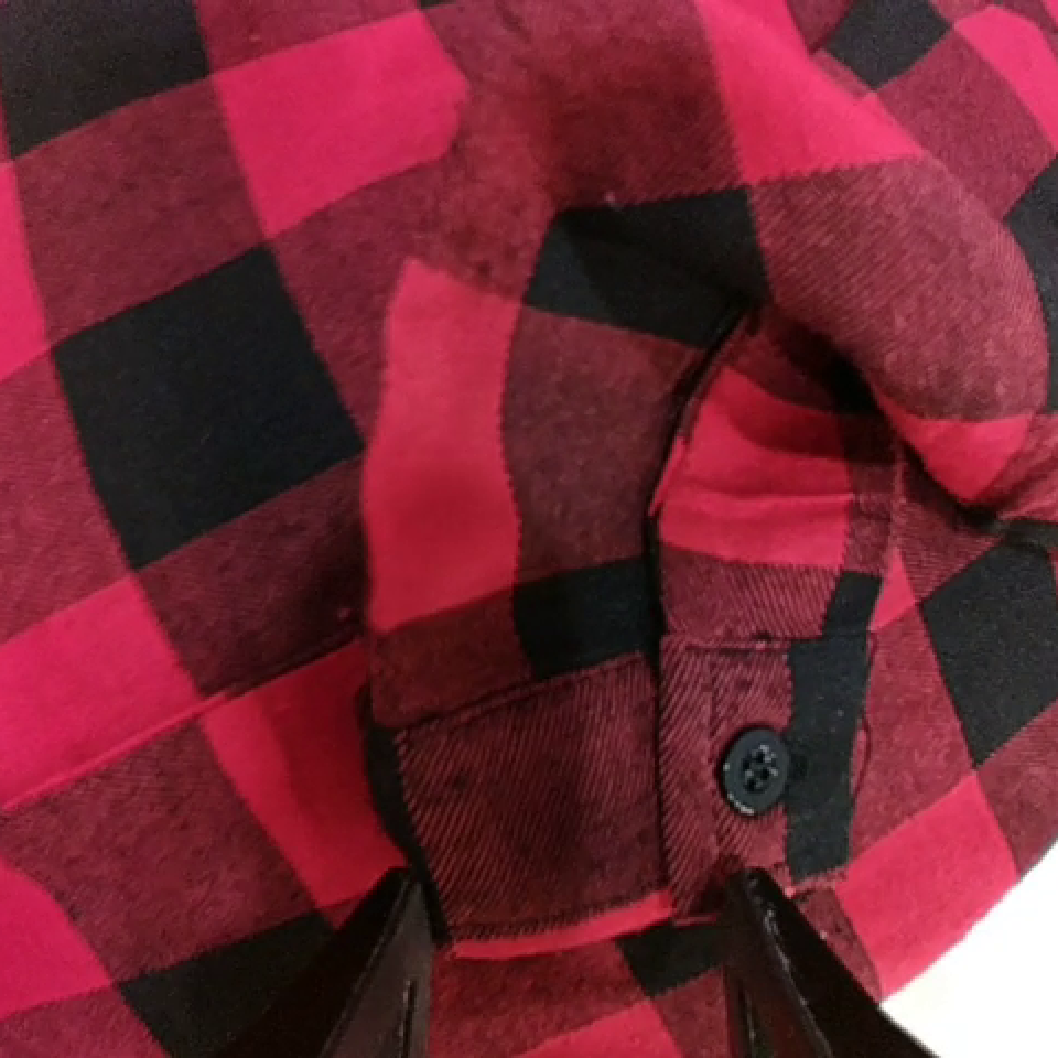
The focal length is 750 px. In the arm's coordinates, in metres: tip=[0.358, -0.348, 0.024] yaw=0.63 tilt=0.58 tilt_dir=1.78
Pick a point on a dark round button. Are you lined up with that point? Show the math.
Dark round button: at (759, 759)
Spot straight below the gripper: (576, 905)
Gap right in the image ~ 0.025 m
Gap up in the image ~ 0.020 m
Image right, in the arm's axes = (cos(yaw), sin(yaw)) = (cos(0.63), sin(0.63)) = (0.808, 0.589)
Image up, in the arm's axes = (-sin(yaw), cos(yaw)) = (-0.589, 0.808)
Move = gap right * image right + gap up * image up = 0.025 * (0.808, 0.589) + 0.020 * (-0.589, 0.808) = (0.008, 0.031) m
Target = tip + move = (0.358, -0.348) + (0.008, 0.031) = (0.366, -0.317) m
Distance to move = sqrt(0.008**2 + 0.031**2) = 0.032 m
Lined up (within 0.02 m)? 0.032 >= 0.02, so no
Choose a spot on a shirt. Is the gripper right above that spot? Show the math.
Shirt: at (435, 424)
Spot straight below the gripper: (576, 905)
Gap right in the image ~ -0.019 m
Gap up in the image ~ 0.064 m
Image right, in the arm's axes = (cos(yaw), sin(yaw)) = (cos(0.63), sin(0.63)) = (0.808, 0.589)
Image up, in the arm's axes = (-sin(yaw), cos(yaw)) = (-0.589, 0.808)
Move = gap right * image right + gap up * image up = -0.019 * (0.808, 0.589) + 0.064 * (-0.589, 0.808) = (-0.053, 0.041) m
Target = tip + move = (0.358, -0.348) + (-0.053, 0.041) = (0.305, -0.307) m
Distance to move = sqrt((-0.053)**2 + 0.041**2) = 0.067 m
Lined up (within 0.02 m)? 0.067 >= 0.02, so no
